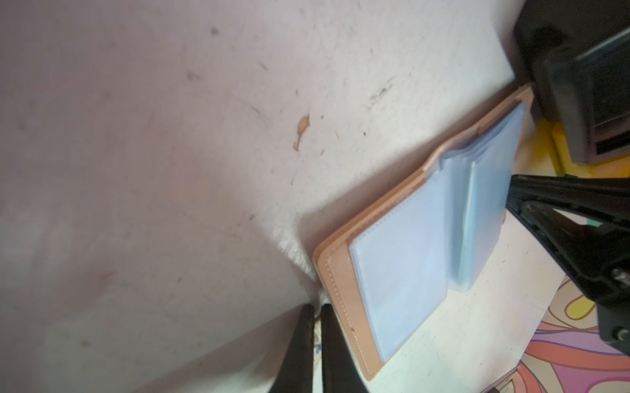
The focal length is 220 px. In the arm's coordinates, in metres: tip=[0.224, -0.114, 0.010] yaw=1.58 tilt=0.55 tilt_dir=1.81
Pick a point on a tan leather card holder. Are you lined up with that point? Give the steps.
Tan leather card holder: at (342, 285)
Where the gripper would land: (310, 313)
Error right in the image ~ 0.009 m
Error up in the image ~ 0.017 m
Image right, in the arm's axes = (cos(yaw), sin(yaw)) = (cos(1.58), sin(1.58)) = (-0.009, 1.000)
Image up, in the arm's axes = (-sin(yaw), cos(yaw)) = (-1.000, -0.009)
Move = error right * image right + error up * image up = 0.009 * (-0.009, 1.000) + 0.017 * (-1.000, -0.009) = (-0.017, 0.009) m
Target = tip + move = (0.224, -0.114) + (-0.017, 0.009) = (0.207, -0.105) m
Distance to move = sqrt((-0.017)**2 + 0.009**2) = 0.019 m
Lined up (within 0.02 m)? 0.019 < 0.02, so yes
